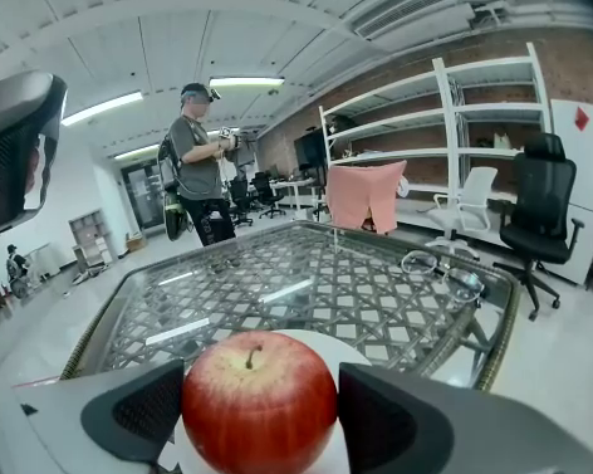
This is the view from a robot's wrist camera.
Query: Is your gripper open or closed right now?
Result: Partly open, around an apple.
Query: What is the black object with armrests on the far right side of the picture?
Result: It is a black office chair with a headrest.
Query: Need the closer of the table @ [277, 275] and pixel [393, 141] to the camera.
Result: the table @ [277, 275]
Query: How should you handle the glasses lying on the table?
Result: Gently, without pressing on the lenses.
